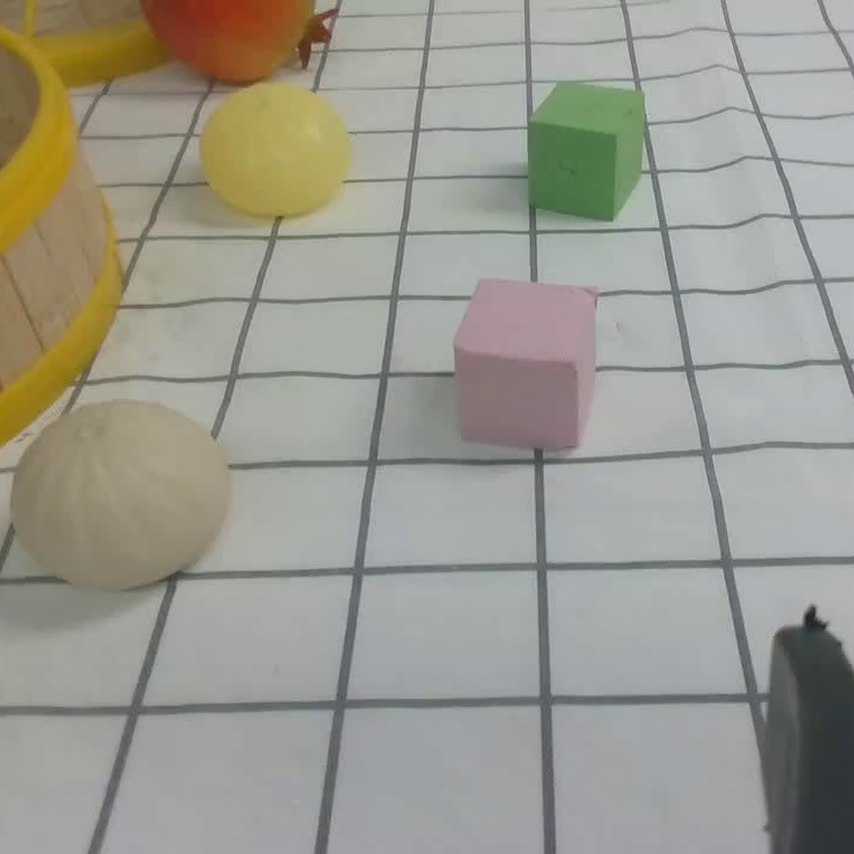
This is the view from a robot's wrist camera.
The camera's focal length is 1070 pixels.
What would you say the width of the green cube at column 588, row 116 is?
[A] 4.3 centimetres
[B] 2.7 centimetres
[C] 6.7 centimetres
A
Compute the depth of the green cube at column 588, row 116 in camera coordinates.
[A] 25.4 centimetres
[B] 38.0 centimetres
B
